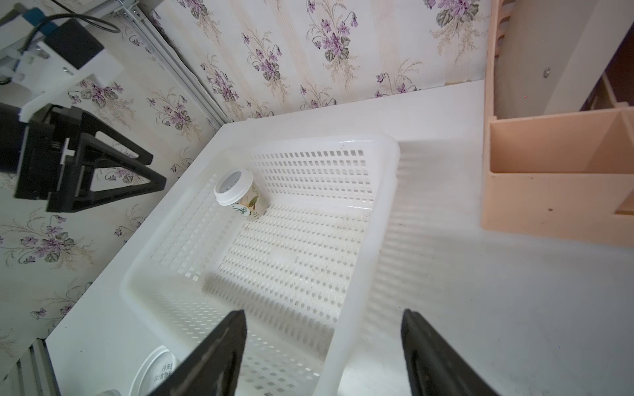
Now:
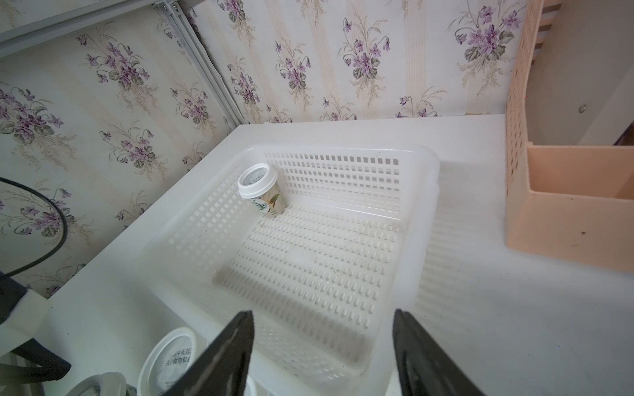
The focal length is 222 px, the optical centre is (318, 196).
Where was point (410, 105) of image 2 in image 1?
[388, 82]
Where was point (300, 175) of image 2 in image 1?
[276, 174]
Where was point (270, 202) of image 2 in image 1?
[250, 205]
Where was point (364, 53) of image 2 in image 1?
[332, 33]
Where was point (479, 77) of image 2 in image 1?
[454, 42]
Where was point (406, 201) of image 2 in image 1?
[378, 191]
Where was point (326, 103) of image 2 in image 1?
[304, 91]
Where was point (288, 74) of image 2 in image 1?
[261, 66]
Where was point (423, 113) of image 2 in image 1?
[402, 88]
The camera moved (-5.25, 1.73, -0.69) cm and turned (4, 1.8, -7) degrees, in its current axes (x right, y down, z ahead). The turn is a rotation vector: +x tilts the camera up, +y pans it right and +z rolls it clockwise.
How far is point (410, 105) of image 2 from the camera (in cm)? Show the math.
In image 1: (388, 82)
Lens distortion: small, but non-square pixels can throw off triangulation
Depth by eye ≈ 53.3 cm
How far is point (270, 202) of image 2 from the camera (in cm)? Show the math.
In image 1: (250, 205)
Lens distortion: small
Without the rotation = (250, 205) rotated by (-4, -1.8, 7) degrees = (240, 212)
Disparity in x = 240 − 270 = -30 px
Pixels from centre = 240 − 318 = -78 px
Depth = (focal length × move right − pixels from centre × move ahead) ÷ disparity = (222 × (-5.25) − (-78) × (-0.69)) ÷ (-30) = (-1165.5 − 53.82) ÷ (-30) = -1219.32 ÷ (-30) = 40.6 cm
